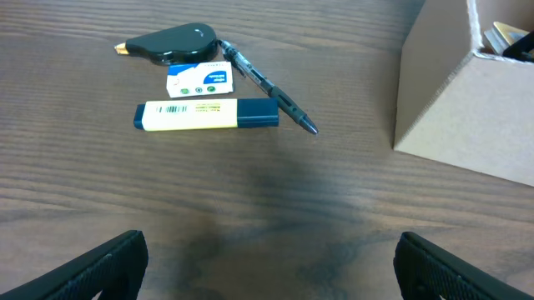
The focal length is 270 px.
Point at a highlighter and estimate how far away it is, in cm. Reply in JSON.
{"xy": [204, 115], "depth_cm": 21.5}
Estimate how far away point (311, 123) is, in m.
0.22
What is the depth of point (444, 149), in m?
0.20
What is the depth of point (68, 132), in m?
0.22
